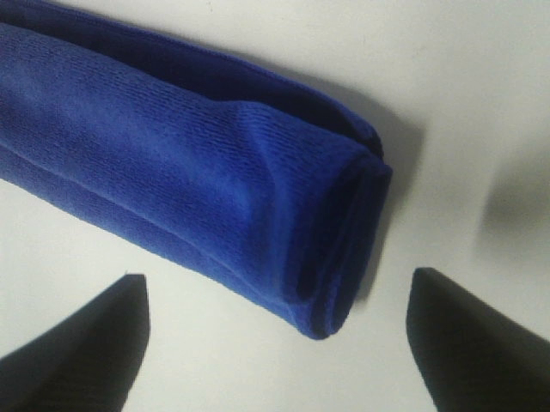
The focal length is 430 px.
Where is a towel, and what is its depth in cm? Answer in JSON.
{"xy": [187, 150], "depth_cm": 14.3}
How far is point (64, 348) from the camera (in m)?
0.078
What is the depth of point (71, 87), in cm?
16.5
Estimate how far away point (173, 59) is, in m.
0.180
